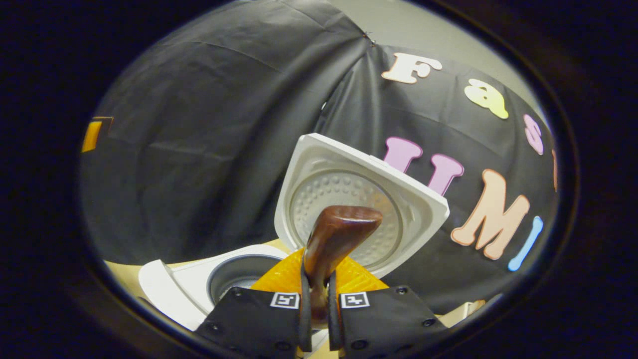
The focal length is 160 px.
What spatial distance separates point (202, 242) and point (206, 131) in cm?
44.5

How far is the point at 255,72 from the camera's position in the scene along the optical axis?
31.6 centimetres

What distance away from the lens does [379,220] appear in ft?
0.240

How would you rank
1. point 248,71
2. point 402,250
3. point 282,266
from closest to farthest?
point 282,266, point 402,250, point 248,71

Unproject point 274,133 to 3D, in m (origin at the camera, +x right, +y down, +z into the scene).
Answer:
(-0.146, -0.190, 0.501)

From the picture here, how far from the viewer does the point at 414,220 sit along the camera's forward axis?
6.34 inches

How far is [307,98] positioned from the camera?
51.2 cm

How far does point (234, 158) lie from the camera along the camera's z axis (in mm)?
429

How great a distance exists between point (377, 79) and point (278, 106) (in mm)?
513

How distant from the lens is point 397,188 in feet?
0.536

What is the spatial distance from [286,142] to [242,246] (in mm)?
524

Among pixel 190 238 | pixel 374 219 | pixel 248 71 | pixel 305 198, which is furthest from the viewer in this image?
pixel 190 238

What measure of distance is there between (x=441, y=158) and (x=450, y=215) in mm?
229

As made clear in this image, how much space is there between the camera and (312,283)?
3.58 inches

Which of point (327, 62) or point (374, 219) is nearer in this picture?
point (374, 219)

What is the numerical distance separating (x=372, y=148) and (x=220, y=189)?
1.868 ft

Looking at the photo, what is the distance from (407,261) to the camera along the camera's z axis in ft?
1.540

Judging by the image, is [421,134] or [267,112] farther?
[421,134]

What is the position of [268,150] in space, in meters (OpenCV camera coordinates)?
(-0.166, -0.126, 0.517)

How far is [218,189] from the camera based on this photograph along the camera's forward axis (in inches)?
16.80

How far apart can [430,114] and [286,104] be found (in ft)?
1.799

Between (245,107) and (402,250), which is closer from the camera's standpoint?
(402,250)

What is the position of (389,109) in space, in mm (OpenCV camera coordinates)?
(297, -349, 560)
